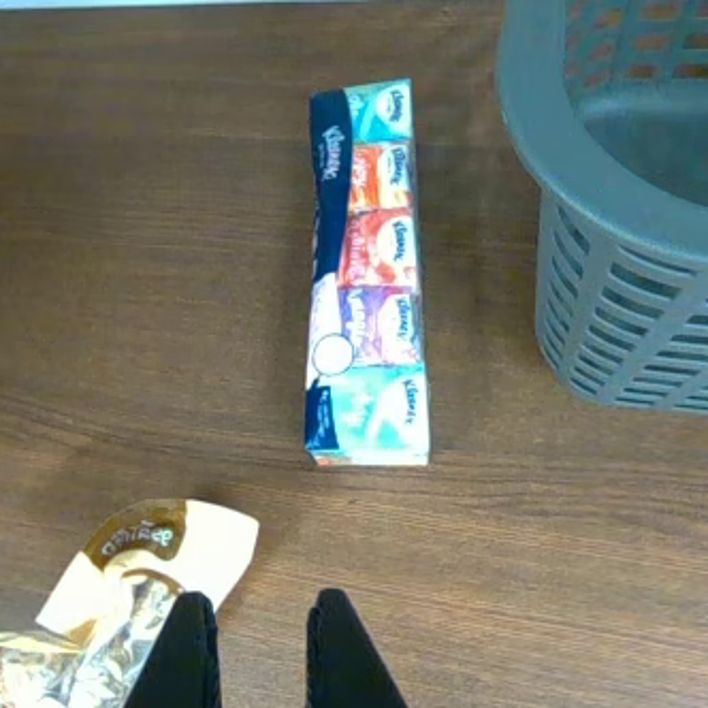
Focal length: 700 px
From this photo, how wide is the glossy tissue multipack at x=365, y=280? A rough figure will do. 7 cm
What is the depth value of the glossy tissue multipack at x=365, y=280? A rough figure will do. 44 cm
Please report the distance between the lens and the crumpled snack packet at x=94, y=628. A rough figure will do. 41 cm
